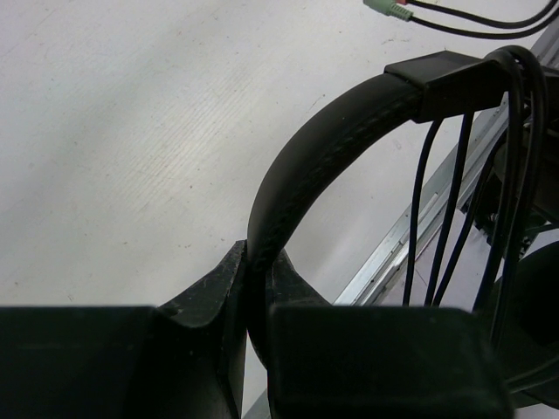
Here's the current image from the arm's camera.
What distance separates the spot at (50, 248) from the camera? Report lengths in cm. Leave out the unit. 30
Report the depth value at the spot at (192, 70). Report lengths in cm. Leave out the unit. 33
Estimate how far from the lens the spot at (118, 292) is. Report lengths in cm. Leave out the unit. 31
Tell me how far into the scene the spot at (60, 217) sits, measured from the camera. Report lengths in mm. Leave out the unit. 302
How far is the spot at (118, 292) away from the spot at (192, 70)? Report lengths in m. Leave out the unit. 0.22
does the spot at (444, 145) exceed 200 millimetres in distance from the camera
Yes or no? Yes
